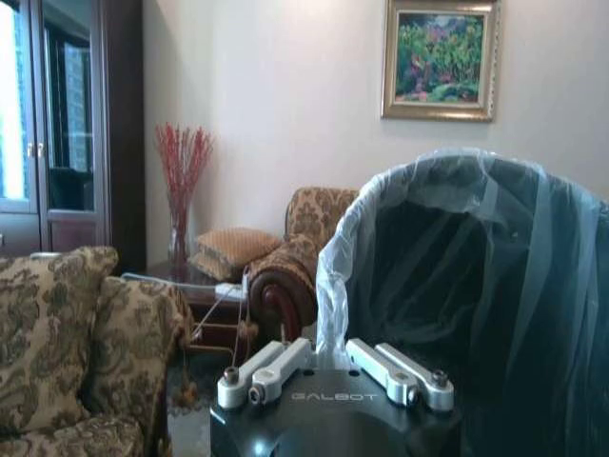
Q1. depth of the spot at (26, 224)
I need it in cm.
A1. 208.3 cm

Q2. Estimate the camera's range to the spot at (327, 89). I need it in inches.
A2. 93.4 in

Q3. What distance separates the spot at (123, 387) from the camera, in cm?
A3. 91.7 cm

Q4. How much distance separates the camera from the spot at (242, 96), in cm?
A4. 239.5 cm

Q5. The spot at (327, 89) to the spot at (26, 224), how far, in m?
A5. 2.223 m

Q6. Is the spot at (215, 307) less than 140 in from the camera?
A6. yes

